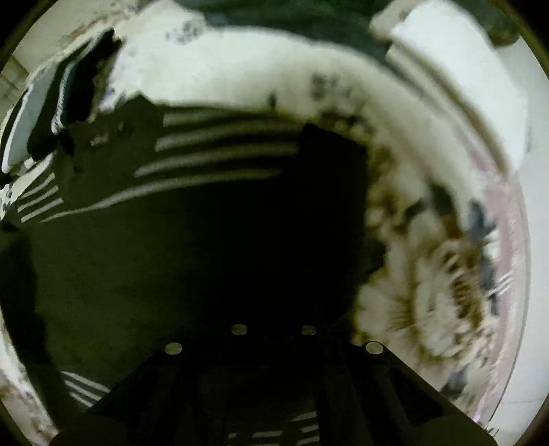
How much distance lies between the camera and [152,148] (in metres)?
0.16

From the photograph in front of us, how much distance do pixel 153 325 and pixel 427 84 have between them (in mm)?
400

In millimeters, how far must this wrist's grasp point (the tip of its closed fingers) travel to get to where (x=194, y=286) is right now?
58

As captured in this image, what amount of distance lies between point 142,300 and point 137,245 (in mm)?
43

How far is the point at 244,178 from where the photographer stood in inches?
6.05

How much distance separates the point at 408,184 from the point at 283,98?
5.69 inches

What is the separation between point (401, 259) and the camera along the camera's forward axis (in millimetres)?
161

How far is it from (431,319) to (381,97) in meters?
0.24

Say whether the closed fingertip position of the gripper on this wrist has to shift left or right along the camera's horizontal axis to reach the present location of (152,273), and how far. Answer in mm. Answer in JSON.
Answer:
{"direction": "left", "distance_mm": 92}

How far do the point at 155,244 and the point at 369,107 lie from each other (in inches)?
9.40

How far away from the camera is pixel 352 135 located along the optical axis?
17.4 cm

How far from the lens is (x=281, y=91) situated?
0.579 ft

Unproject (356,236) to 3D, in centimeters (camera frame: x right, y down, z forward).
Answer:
(5.9, 0.1, 14.9)

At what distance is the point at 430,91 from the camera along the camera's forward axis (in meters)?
0.18

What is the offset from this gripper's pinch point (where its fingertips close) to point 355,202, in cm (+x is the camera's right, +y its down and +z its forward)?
(5.9, -6.1, 2.4)

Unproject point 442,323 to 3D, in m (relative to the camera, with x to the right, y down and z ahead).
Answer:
(0.171, 0.090, 0.155)

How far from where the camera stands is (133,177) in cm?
15.2

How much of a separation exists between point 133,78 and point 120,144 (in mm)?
110

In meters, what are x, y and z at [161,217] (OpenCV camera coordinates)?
(-0.086, -0.013, 0.144)

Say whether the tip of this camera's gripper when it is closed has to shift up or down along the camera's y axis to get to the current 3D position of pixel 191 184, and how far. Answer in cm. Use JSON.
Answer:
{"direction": "up", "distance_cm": 7.6}

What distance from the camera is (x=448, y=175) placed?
176 mm

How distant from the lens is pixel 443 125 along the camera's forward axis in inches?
7.45
